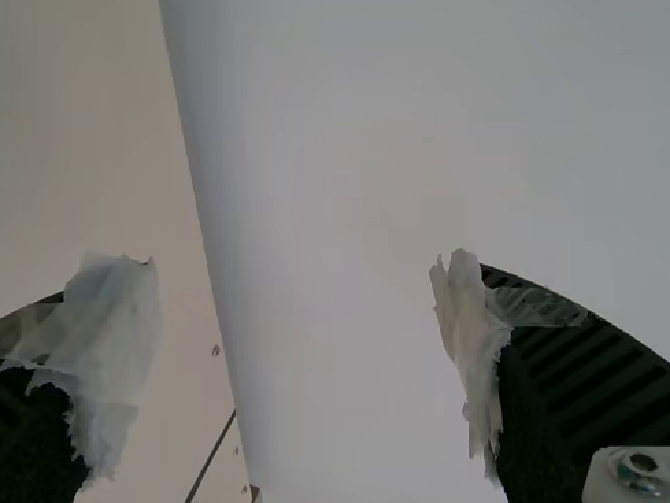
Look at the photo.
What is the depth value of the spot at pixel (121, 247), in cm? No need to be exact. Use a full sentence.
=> The spot at pixel (121, 247) appears at a camera distance of 44 cm.
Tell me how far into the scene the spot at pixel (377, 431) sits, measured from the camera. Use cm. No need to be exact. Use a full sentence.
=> From the lens, the spot at pixel (377, 431) is about 73 cm away.
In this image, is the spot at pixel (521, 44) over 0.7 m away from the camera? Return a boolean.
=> false
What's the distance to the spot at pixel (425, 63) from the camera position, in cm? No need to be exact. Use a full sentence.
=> The spot at pixel (425, 63) sits 43 cm from the camera.
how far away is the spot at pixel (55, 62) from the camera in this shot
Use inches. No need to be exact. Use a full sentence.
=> The spot at pixel (55, 62) is at a depth of 13 in.
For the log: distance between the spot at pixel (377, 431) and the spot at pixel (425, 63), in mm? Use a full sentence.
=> The distance separating the spot at pixel (377, 431) and the spot at pixel (425, 63) is roughly 497 mm.
